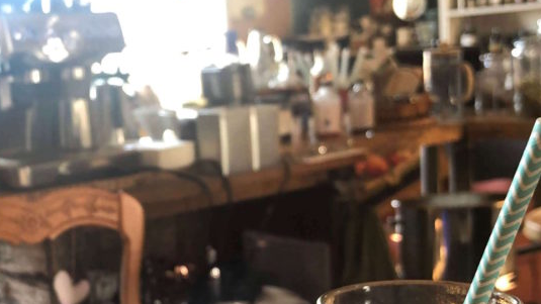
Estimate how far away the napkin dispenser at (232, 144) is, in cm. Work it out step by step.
Endpoints: (196, 140), (280, 140)
Real size: about 22.7 cm
Apparent size = 280 - 196 = 84 px
Focal length: about 990 px
Distance from the camera = focal length * real size / apparent size = 990 * 22.7 / 84 = 267.5 cm
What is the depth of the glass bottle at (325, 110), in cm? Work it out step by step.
Endpoints: (326, 83), (329, 137)
Real size: about 17.3 cm
Apparent size = sqrt((329 - 326)^2 + (137 - 83)^2) = 54 px
Distance from the camera = focal length * real size / apparent size = 990 * 17.3 / 54 = 317.2 cm
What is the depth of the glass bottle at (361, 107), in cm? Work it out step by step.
Endpoints: (361, 80), (361, 133)
Real size: about 17.6 cm
Apparent size = 133 - 80 = 53 px
Distance from the camera = focal length * real size / apparent size = 990 * 17.6 / 53 = 328.8 cm
